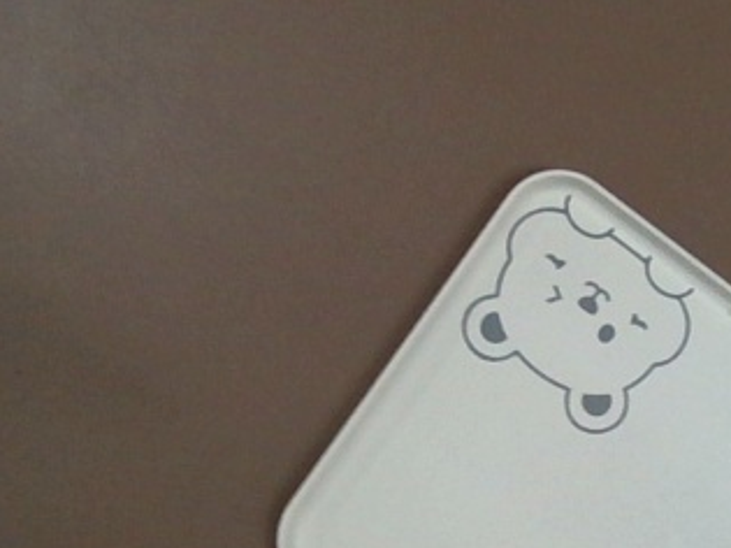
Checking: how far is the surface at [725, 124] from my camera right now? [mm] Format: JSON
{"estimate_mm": 500}

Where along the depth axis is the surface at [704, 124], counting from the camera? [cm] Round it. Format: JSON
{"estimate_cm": 50}

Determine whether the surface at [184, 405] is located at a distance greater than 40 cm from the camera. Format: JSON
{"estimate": true}

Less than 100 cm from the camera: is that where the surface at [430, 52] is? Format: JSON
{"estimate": true}

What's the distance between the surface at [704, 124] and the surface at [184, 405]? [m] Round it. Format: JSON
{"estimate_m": 0.32}

